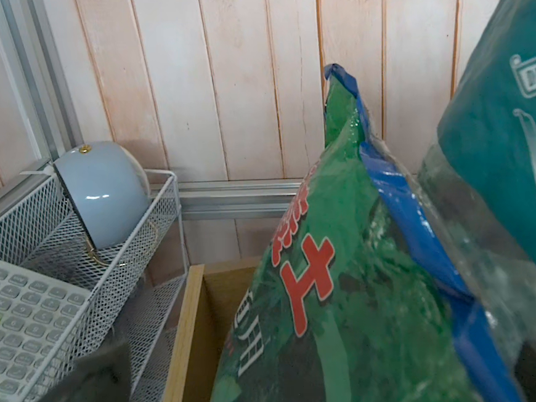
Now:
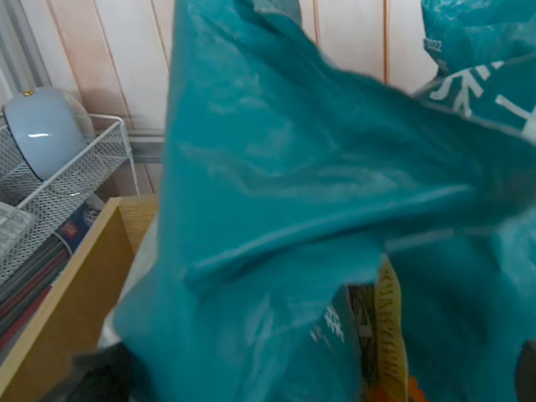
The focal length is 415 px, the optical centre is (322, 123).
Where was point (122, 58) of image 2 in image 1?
[167, 105]
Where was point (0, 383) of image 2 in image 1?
out of view
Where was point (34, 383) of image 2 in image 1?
out of view
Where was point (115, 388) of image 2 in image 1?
on the gripper
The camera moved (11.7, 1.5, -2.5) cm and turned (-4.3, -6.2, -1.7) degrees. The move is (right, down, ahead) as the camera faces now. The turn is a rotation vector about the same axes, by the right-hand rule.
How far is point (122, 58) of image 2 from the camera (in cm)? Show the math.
Same point in image 1: (167, 105)
Lens distortion: small
Corrected for the turn = (167, 105) rotated by (4.3, 6.2, 1.7) degrees = (217, 71)
Shift in x = 217 - 122 = 95 px
Pixels from centre = 217 - 322 = -105 px
Depth = (focal length * move right - pixels from centre * move ahead) / shift = (415 * 11.7 - (-105) * (-2.5)) / 95 = (4855.5 - 262.5) / 95 = 4593 / 95 = 48.3 cm
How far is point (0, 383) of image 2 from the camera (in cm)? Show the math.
Same point in image 1: out of view, so can't triangulate
Depth by eye ≈ 23.0 cm
